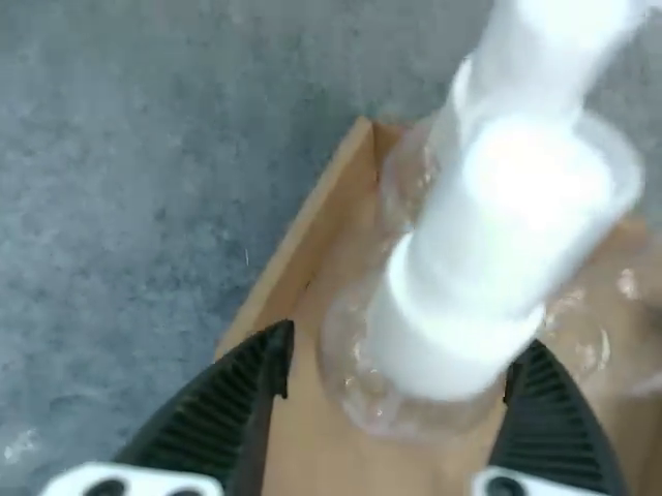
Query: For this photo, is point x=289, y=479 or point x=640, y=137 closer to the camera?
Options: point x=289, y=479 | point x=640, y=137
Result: point x=289, y=479
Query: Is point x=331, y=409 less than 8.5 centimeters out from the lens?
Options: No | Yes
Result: No
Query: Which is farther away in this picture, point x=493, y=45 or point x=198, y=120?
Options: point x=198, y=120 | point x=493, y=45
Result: point x=198, y=120
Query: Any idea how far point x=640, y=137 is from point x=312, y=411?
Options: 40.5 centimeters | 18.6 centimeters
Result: 18.6 centimeters
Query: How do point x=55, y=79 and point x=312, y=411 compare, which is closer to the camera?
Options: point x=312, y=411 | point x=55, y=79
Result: point x=312, y=411
